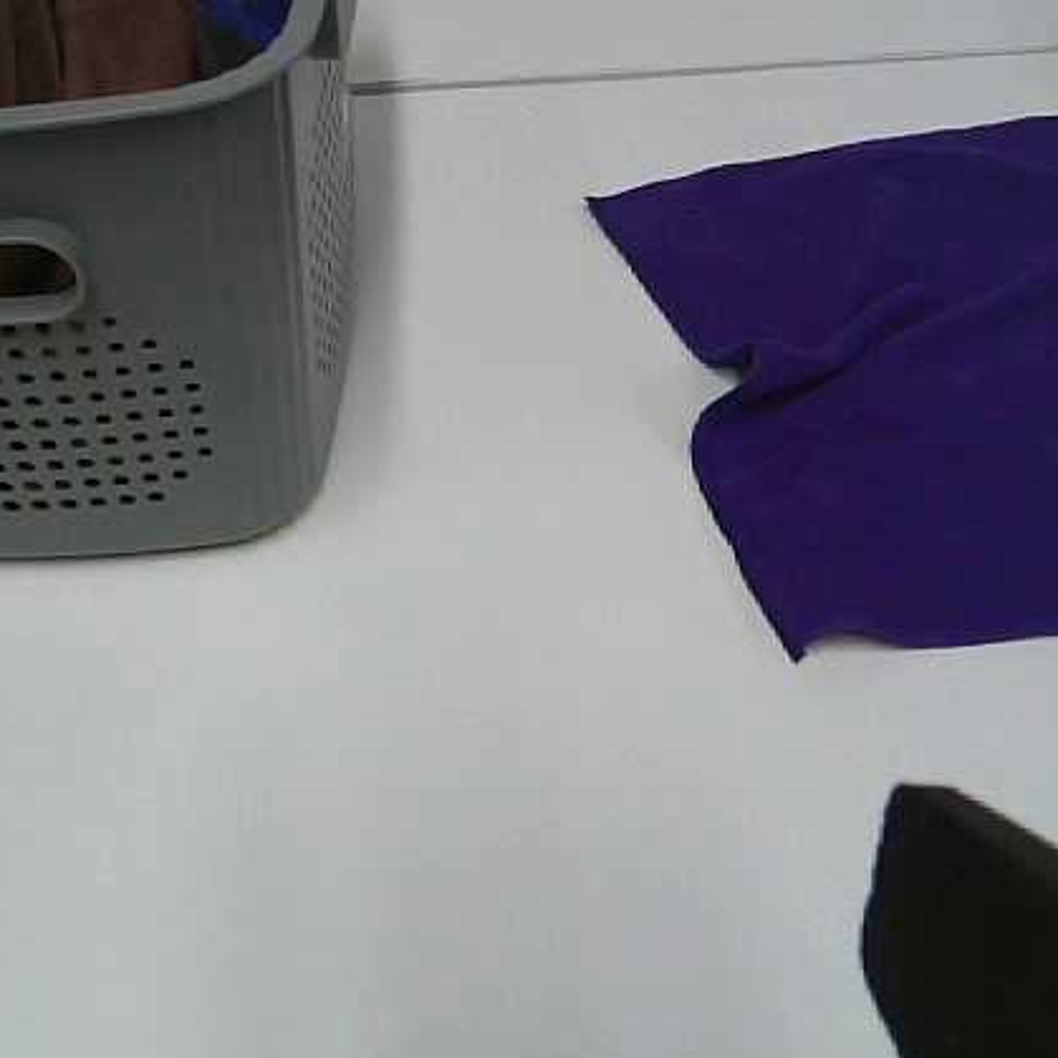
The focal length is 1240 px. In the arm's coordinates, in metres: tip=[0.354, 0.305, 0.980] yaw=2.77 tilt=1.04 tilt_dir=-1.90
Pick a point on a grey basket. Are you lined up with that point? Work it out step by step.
Grey basket: pixel (140, 410)
Spot straight below the gripper: below the image
Gap right in the image ≈ -0.081 m
Gap up in the image ≈ 0.226 m
Image right, in the arm's axes = (cos(yaw), sin(yaw)) = (cos(2.77), sin(2.77)) = (-0.932, 0.363)
Image up, in the arm's axes = (-sin(yaw), cos(yaw)) = (-0.363, -0.932)
Move = gap right × image right + gap up × image up = -0.081 × (-0.932, 0.363) + 0.226 × (-0.363, -0.932) = (-0.007, -0.240) m
New position = tip + move = (0.354, 0.305) + (-0.007, -0.240) = (0.347, 0.065) m
Length of the move = √((-0.007)² + (-0.240)²) = 0.240 m
Lined up (within 0.02 m)? 0.240 ≥ 0.02, so no
